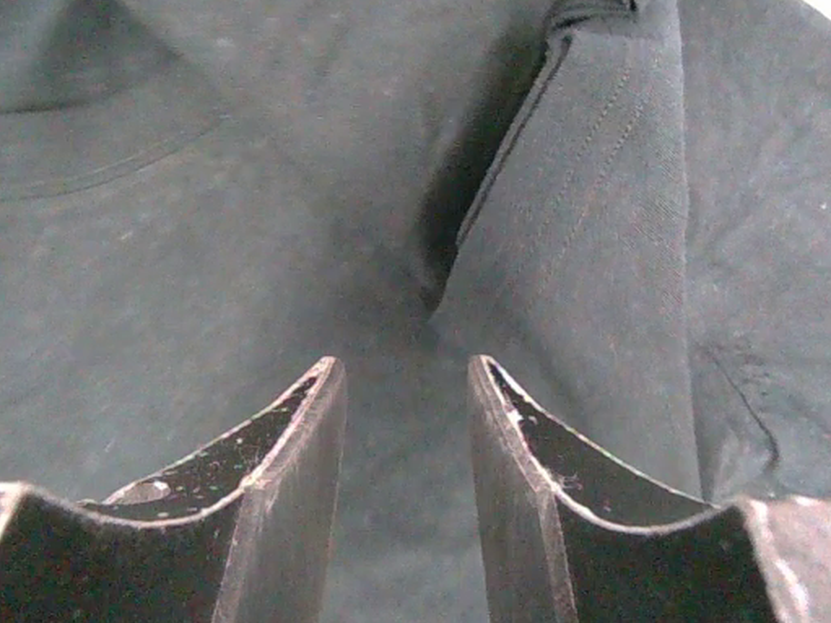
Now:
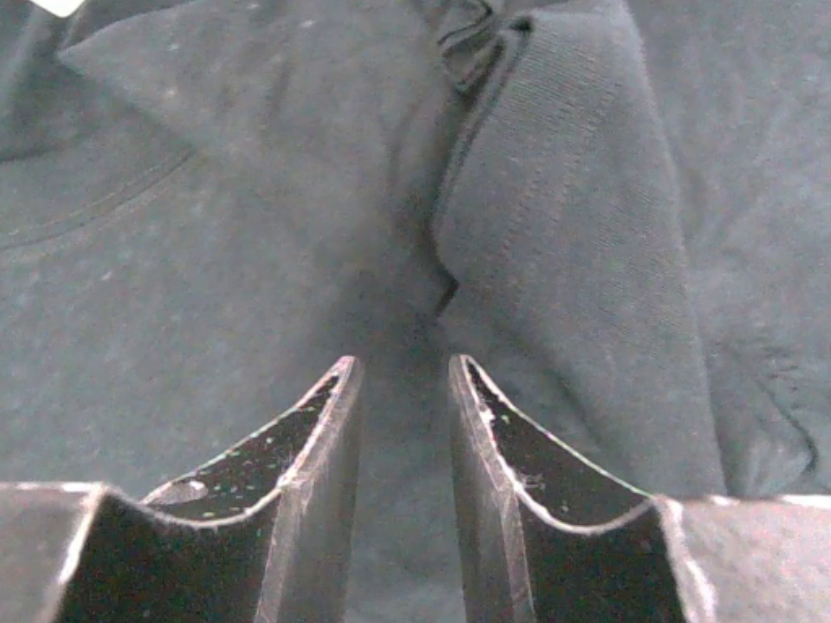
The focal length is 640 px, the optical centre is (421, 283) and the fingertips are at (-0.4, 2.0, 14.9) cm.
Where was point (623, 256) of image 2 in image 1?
[637, 259]
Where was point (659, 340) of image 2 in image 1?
[654, 340]
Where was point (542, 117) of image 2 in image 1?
[577, 125]
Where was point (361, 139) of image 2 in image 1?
[405, 116]
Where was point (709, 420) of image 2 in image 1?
[690, 417]
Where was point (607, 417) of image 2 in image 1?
[601, 407]
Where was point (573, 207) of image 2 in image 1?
[600, 208]
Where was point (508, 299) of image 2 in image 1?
[532, 287]
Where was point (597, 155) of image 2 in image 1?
[625, 164]
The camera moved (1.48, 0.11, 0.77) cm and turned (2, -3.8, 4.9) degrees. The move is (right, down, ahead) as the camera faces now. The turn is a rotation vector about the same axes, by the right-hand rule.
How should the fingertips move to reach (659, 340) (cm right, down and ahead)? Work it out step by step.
Match in image 1: (654, 340)
Lens distortion: small
With the camera's turn undone = (654, 340) rotated by (-2, 3.8, -4.9) degrees = (709, 342)
Parallax in x = 709 - 659 = 50 px
Pixels from centre = 709 - 421 = 288 px
Depth = (focal length * move right - pixels from centre * move ahead) / parallax = (640 * 1.48 - 288 * 0.77) / 50 = (947.2 - 221.76) / 50 = 725.44 / 50 = 14.5 cm
Right of the camera = (x - centre x) * depth / focal length = (659 - 421) * 14.5 / 640 = 5.4 cm
Down from the camera = (y - centre y) * depth / focal length = (340 - 283) * 14.5 / 640 = 1.3 cm
Offset = (right, down, depth) - fingertips = (5.4, 1.3, 14.5) - (-0.4, 2.0, 14.9) = (5.8, -0.7, -0.4) cm
Is that point where the fingertips would close? no
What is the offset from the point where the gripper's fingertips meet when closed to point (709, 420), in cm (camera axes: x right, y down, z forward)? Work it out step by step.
Match in image 1: (690, 417)
Lens distortion: small
With the camera's turn undone = (690, 417) rotated by (-2, 3.8, -4.9) degrees = (756, 419)
Parallax in x = 756 - 709 = 47 px
Pixels from centre = 756 - 421 = 335 px
Depth = (focal length * move right - pixels from centre * move ahead) / parallax = (640 * 1.48 - 335 * 0.77) / 47 = (947.2 - 257.95) / 47 = 689.25 / 47 = 14.7 cm
Right of the camera = (x - centre x) * depth / focal length = (709 - 421) * 14.7 / 640 = 6.6 cm
Down from the camera = (y - centre y) * depth / focal length = (420 - 283) * 14.7 / 640 = 3.1 cm
Offset = (right, down, depth) - fingertips = (6.6, 3.1, 14.7) - (-0.4, 2.0, 14.9) = (7.0, 1.1, -0.2) cm
Is that point where the fingertips would close? no
